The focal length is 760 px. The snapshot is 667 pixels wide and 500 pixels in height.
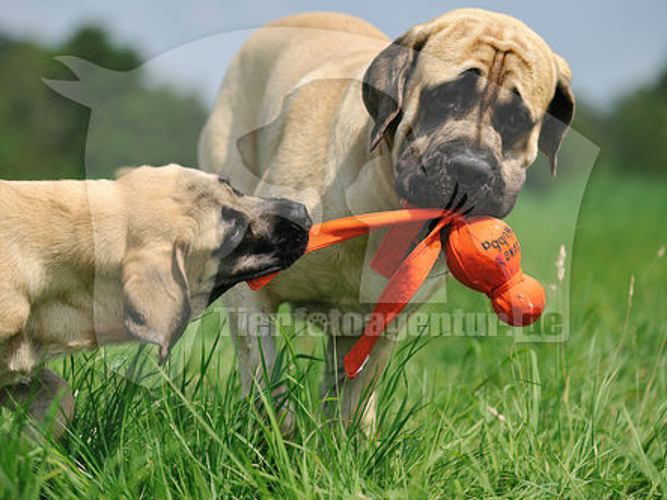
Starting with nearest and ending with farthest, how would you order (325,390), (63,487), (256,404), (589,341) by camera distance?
(63,487)
(256,404)
(325,390)
(589,341)

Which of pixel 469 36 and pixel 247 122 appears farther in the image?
pixel 247 122

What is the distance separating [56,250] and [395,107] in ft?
4.47

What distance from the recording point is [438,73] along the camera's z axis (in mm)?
2977

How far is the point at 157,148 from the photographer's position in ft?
11.2

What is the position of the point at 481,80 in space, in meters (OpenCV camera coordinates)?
(0.56, -0.65, 2.92)

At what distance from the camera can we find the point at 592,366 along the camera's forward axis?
13.2ft

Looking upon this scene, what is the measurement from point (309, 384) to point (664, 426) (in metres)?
1.66

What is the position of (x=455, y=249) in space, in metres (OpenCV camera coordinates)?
(0.45, 0.00, 2.81)

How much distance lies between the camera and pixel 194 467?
2546mm

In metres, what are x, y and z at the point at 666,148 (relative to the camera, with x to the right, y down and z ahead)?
(5.30, -1.62, 12.21)

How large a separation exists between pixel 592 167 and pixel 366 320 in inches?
48.0

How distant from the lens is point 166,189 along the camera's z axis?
2804mm

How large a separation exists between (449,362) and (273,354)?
6.24ft

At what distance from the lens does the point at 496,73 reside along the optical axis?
2.93 m

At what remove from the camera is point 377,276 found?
10.4 feet

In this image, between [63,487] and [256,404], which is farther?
[256,404]

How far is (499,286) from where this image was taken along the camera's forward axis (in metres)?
2.80

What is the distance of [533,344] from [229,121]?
223 cm

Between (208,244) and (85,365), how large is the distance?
826 millimetres

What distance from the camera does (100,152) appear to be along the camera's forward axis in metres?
3.25

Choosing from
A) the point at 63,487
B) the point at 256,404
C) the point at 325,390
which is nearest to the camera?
the point at 63,487

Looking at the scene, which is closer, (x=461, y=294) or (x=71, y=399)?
(x=71, y=399)
